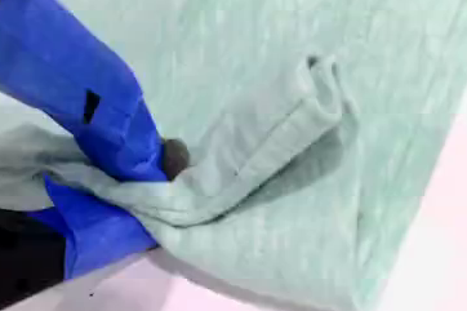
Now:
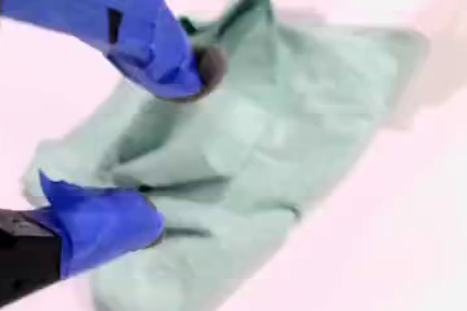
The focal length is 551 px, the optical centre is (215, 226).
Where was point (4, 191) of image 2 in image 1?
out of view
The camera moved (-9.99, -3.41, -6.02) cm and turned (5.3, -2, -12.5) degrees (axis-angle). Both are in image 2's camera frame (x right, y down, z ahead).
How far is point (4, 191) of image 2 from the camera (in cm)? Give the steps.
Same point in image 1: out of view, so can't triangulate
Depth ~ 29.2 cm
